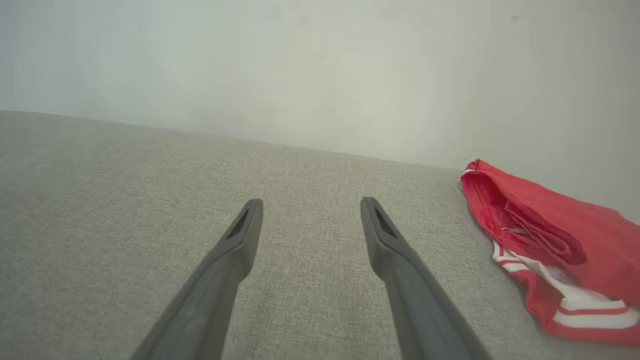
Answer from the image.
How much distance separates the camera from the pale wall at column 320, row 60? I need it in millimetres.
437 mm.
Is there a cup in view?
No, there is no cup in view.
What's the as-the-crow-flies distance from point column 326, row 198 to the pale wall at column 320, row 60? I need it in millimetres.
312 mm.
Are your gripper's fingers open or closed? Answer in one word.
Open
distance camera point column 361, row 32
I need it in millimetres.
404 mm.
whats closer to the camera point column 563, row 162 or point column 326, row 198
Point column 326, row 198.
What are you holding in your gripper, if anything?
I'm not holding anything in my gripper.
